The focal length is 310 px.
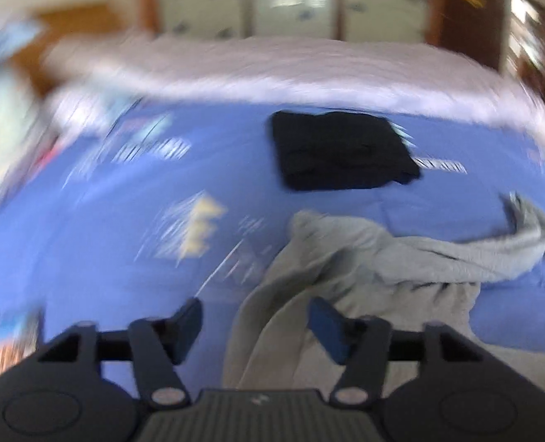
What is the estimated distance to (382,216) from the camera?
41.1 cm

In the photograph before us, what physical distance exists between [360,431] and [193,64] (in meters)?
1.137

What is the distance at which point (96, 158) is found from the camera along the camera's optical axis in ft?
1.824

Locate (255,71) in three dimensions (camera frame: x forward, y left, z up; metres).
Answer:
(0.839, 0.048, 0.442)

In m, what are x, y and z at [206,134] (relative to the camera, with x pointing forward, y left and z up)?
(0.624, 0.137, 0.184)

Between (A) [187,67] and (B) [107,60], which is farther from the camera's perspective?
(A) [187,67]

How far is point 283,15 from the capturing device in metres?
1.673

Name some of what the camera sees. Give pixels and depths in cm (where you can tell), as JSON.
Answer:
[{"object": "pale quilt", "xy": [294, 67], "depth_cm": 87.5}, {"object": "bed", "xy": [86, 237], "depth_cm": 37.1}, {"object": "folded black garment", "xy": [343, 150], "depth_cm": 44.7}, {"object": "grey pants", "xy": [377, 262]}]

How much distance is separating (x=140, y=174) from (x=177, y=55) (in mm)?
809

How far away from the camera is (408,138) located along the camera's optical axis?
632 millimetres

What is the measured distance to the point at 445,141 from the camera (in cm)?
64.3

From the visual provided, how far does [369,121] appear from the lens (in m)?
0.506

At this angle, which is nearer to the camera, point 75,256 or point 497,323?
point 497,323

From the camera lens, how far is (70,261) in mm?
335

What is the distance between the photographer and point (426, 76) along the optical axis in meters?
0.817

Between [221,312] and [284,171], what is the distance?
0.717ft

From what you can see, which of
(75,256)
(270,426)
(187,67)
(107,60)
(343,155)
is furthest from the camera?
(187,67)

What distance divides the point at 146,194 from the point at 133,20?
1.776m
